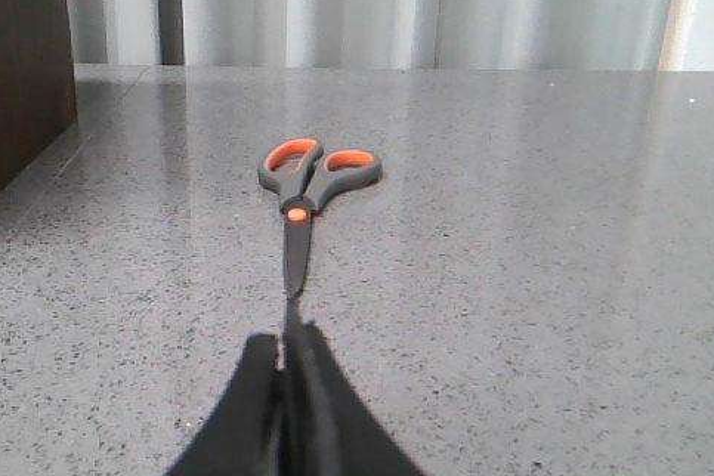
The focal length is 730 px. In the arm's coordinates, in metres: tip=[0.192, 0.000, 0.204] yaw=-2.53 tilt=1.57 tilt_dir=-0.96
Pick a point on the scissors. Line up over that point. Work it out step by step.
Scissors: at (306, 182)
Going straight down, the gripper lands: below the image
Offset right in the image ≈ 0.011 m
Offset up in the image ≈ 0.327 m
Image right, in the arm's axes = (cos(yaw), sin(yaw)) = (cos(-2.53), sin(-2.53)) = (-0.819, -0.574)
Image up, in the arm's axes = (-sin(yaw), cos(yaw)) = (0.574, -0.819)
Move = offset right × image right + offset up × image up = 0.011 × (-0.819, -0.574) + 0.327 × (0.574, -0.819) = (0.179, -0.274) m
New position = tip + move = (0.192, 0.000) + (0.179, -0.274) = (0.371, -0.274) m
Length of the move = √(0.179² + (-0.274)²) = 0.327 m
Lined up before the move (within 0.02 m)? 0.327 ≥ 0.02, so no
